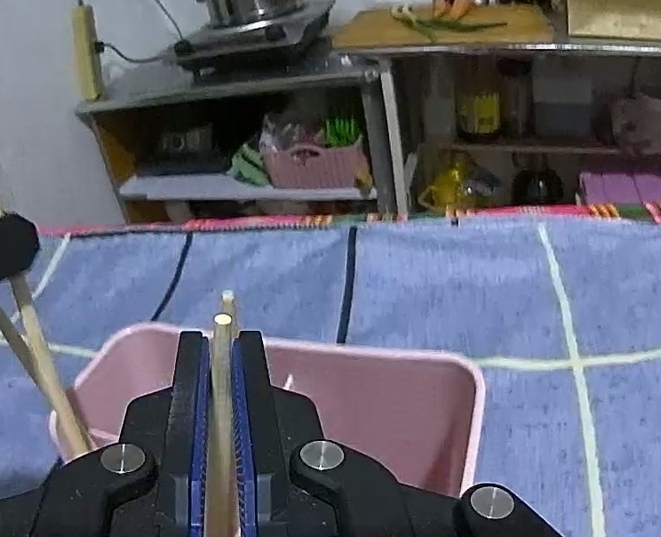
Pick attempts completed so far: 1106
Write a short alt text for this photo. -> Robot gripper at work in a kitchen
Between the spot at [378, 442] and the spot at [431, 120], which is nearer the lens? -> the spot at [378, 442]
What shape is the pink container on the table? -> Rectangular with rounded corners
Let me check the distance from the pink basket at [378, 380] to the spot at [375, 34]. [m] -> about 0.987 metres
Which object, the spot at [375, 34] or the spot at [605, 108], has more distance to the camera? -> the spot at [605, 108]
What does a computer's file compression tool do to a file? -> Makes it take up less space
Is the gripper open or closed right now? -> The gripper is closed around a thin wooden stick.
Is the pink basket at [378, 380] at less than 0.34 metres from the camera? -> yes
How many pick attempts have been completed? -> 1106 pick attempts
